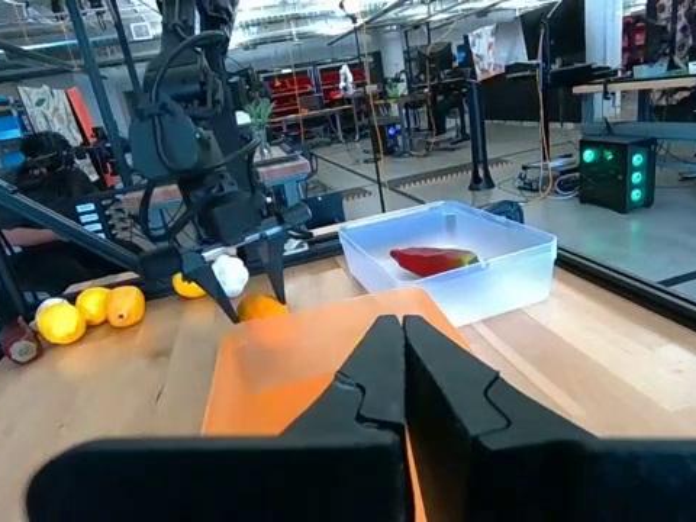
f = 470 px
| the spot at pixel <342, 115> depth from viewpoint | 496 centimetres |
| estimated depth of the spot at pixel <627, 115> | 360 centimetres |
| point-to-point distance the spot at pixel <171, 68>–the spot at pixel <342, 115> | 468 centimetres |
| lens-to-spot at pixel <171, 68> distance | 48 centimetres |
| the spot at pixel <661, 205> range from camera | 326 centimetres |
